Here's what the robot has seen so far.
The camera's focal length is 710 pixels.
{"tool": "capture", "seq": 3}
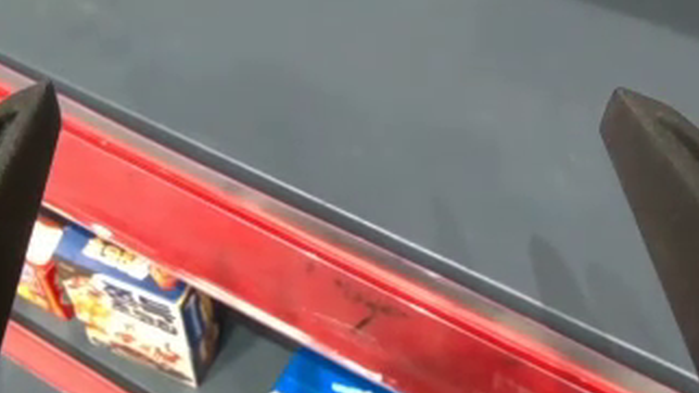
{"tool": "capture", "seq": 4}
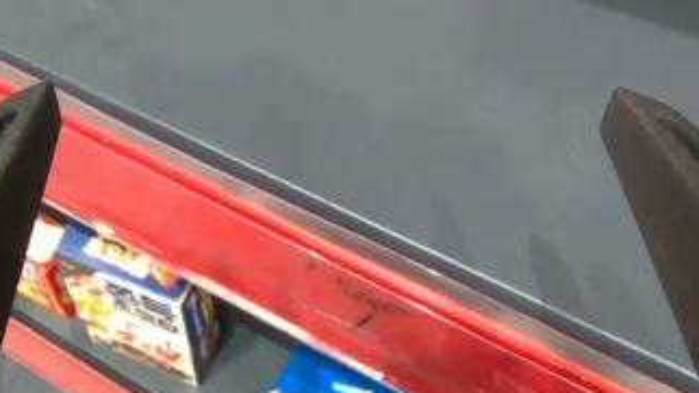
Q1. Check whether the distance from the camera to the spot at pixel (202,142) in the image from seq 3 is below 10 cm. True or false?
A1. false

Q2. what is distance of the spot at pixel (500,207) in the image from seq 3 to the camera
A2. 25.8 cm or so.

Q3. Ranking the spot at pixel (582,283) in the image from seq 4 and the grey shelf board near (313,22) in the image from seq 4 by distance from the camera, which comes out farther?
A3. The grey shelf board near (313,22) in the image from seq 4, I'd say.

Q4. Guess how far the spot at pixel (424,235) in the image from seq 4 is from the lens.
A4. 24.8 cm from the camera.

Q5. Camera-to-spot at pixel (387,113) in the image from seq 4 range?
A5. Estimated at 27.6 cm.

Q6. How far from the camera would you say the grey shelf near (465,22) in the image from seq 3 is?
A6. Maybe 30.4 cm.

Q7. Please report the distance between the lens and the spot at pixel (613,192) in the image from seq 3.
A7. Depth: 26.6 cm.

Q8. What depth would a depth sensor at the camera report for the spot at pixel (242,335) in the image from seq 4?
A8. 61.2 cm from the camera.

